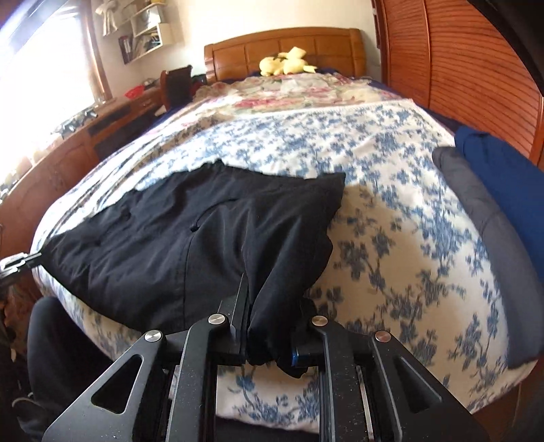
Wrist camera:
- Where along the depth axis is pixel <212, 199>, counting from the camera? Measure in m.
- about 0.291 metres
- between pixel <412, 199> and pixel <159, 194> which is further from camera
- pixel <159, 194>
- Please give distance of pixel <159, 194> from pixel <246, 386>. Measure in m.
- about 0.317 metres
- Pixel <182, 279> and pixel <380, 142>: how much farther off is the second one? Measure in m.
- about 0.237 metres
